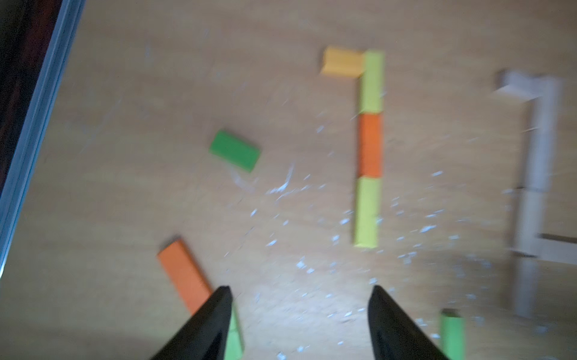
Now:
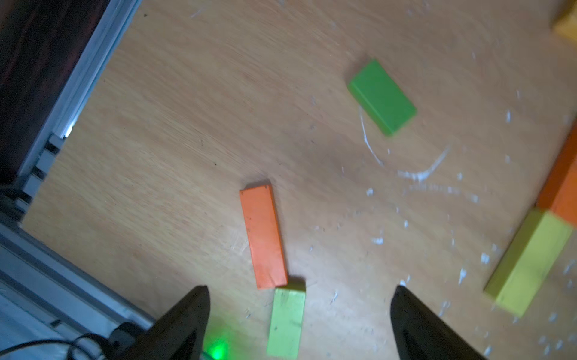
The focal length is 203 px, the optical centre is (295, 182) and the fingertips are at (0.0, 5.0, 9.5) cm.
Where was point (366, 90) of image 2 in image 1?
[221, 150]
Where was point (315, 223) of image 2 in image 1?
[224, 251]
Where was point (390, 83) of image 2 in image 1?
[235, 140]
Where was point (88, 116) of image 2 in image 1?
[17, 252]
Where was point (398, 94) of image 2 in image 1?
[243, 145]
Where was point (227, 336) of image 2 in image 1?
out of view
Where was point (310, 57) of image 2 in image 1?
[179, 142]
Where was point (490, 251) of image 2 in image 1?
[346, 214]
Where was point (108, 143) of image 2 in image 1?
[40, 267]
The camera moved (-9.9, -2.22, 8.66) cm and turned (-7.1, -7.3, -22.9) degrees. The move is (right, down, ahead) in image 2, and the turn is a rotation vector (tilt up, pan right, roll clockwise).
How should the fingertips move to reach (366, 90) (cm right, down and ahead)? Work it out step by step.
Same point in image 1: (221, 150)
Lens distortion: small
With the camera's turn undone = (221, 150) rotated by (7.1, 7.3, 22.9) degrees = (269, 104)
Shift in x = 269 - 366 = -97 px
Pixels from centre = 269 - 295 = -26 px
Depth = (focal length × move right - pixels from centre × move ahead) / shift = (203 × (-9.9) - (-26) × 8.66) / (-97) = (-2009.7 - (-225.16)) / (-97) = -1784.54 / (-97) = 18.4 cm
Right of the camera ≈ 6.5 cm
Down from the camera ≈ -7.9 cm
From the fingertips = (right, down, depth) - fingertips = (6.5, -7.9, 18.4) - (0.0, 5.0, 9.5) = (6.5, -12.9, 8.9) cm
Between the fingers? no
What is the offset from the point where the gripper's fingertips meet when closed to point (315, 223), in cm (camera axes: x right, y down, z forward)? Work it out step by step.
Same point in image 1: (224, 251)
Lens distortion: small
With the camera's turn undone = (224, 251) rotated by (7.1, 7.3, 22.9) degrees = (238, 197)
Shift in x = 238 - 315 = -77 px
Pixels from centre = 238 - 295 = -57 px
Depth = (focal length × move right - pixels from centre × move ahead) / shift = (203 × (-9.9) - (-57) × 8.66) / (-77) = (-2009.7 - (-493.62)) / (-77) = -1516.08 / (-77) = 19.7 cm
Right of the camera ≈ 2.0 cm
Down from the camera ≈ 3.8 cm
From the fingertips = (right, down, depth) - fingertips = (2.0, 3.8, 19.7) - (0.0, 5.0, 9.5) = (2.0, -1.2, 10.2) cm
Between the fingers? no
